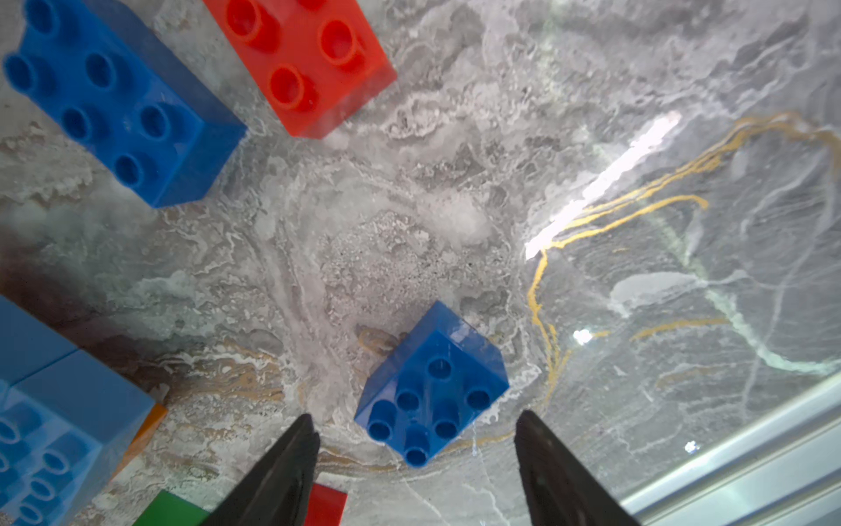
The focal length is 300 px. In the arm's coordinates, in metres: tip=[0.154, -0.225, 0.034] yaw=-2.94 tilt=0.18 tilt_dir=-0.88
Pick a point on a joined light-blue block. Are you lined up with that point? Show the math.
Joined light-blue block: at (92, 66)
Spot straight below the gripper: (419, 412)
Error right in the image ~ -0.084 m
Error up in the image ~ 0.099 m
Image right, in the arm's axes = (cos(yaw), sin(yaw)) = (cos(-2.94), sin(-2.94)) = (-0.980, -0.200)
Image up, in the arm's axes = (-sin(yaw), cos(yaw)) = (0.200, -0.980)
Move = error right * image right + error up * image up = -0.084 * (-0.980, -0.200) + 0.099 * (0.200, -0.980) = (0.102, -0.080) m
Target = tip + move = (0.154, -0.225) + (0.102, -0.080) = (0.256, -0.305) m
Length of the move = sqrt(0.102**2 + (-0.080)**2) = 0.130 m
Lined up (within 0.02 m)? 0.130 >= 0.02, so no
